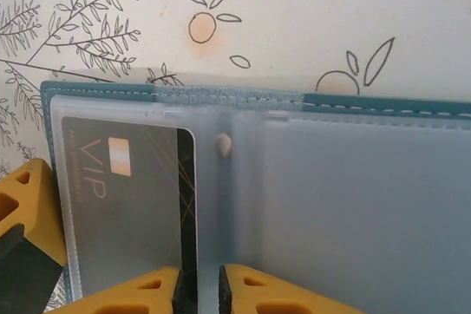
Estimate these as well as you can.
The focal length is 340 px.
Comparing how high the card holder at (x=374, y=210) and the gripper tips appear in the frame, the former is higher.
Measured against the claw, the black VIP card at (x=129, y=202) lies left.
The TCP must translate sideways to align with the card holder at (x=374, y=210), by 1.5 in to the right.
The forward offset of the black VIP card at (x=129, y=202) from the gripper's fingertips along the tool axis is 0.9 in.
